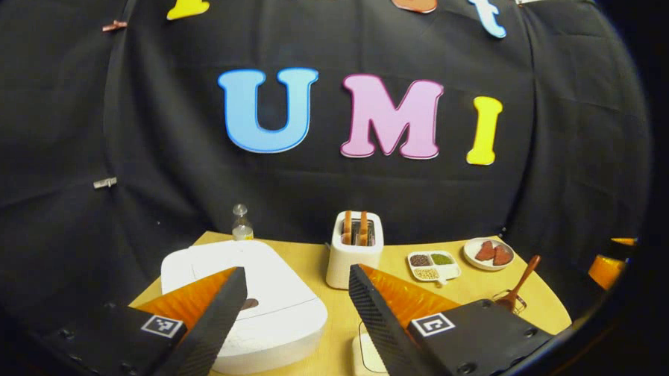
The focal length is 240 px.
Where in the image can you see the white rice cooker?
(261, 313)

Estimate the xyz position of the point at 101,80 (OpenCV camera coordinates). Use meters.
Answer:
(-0.842, -0.426, 0.462)

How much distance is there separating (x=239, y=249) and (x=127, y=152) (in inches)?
26.11

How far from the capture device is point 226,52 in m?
0.614

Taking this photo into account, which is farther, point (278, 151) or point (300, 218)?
point (300, 218)

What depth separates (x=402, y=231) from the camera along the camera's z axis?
2.837ft

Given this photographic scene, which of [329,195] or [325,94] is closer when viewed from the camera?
[325,94]

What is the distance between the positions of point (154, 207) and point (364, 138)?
0.847m

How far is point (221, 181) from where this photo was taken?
749mm

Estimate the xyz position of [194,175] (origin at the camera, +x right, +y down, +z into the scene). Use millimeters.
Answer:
(-478, -38, 717)

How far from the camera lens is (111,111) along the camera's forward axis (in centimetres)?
54.9

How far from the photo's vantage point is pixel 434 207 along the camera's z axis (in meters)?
0.836

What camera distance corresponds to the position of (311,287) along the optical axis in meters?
0.585

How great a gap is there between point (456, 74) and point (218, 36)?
836mm

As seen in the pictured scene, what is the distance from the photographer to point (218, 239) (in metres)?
0.749

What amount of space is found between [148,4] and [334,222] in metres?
1.276

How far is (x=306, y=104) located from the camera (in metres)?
0.706
